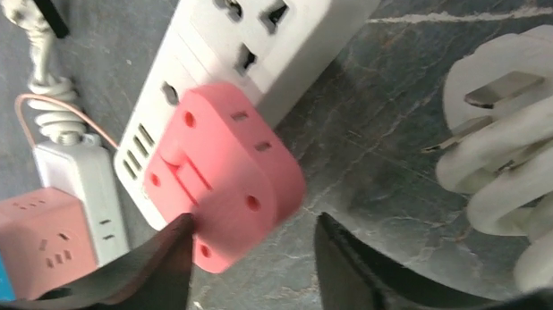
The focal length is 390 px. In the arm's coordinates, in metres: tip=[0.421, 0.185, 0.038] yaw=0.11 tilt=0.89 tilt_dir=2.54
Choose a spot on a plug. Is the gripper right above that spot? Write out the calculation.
Plug: at (225, 176)
Going straight down, the gripper lands at: (254, 220)
Offset right in the image: about 0.005 m (as if seen from straight overhead; perspective puts the point's pixel left of the landing spot)
Offset up in the image: about 0.024 m
Image right, in the arm's axes = (cos(yaw), sin(yaw)) = (cos(0.11), sin(0.11)) = (0.994, 0.110)
Image up, in the arm's axes = (-sin(yaw), cos(yaw)) = (-0.110, 0.994)
Move = offset right * image right + offset up * image up = 0.005 * (0.994, 0.110) + 0.024 * (-0.110, 0.994) = (0.002, 0.024) m
New position = tip + move = (0.421, 0.185) + (0.002, 0.024) = (0.423, 0.209) m
Length of the move = sqrt(0.002^2 + 0.024^2) = 0.024 m
Lined up (within 0.02 m)? 0.024 >= 0.02, so no
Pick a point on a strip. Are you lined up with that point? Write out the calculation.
Strip: at (257, 42)
Going straight down, the gripper lands at: (254, 220)
Offset right in the image: about 0.005 m
Offset up in the image: about 0.065 m
Image right, in the arm's axes = (cos(yaw), sin(yaw)) = (cos(0.11), sin(0.11)) = (0.994, 0.110)
Image up, in the arm's axes = (-sin(yaw), cos(yaw)) = (-0.110, 0.994)
Move = offset right * image right + offset up * image up = 0.005 * (0.994, 0.110) + 0.065 * (-0.110, 0.994) = (-0.002, 0.065) m
New position = tip + move = (0.421, 0.185) + (-0.002, 0.065) = (0.419, 0.250) m
Length of the move = sqrt((-0.002)^2 + 0.065^2) = 0.065 m
Lined up (within 0.02 m)? 0.065 >= 0.02, so no
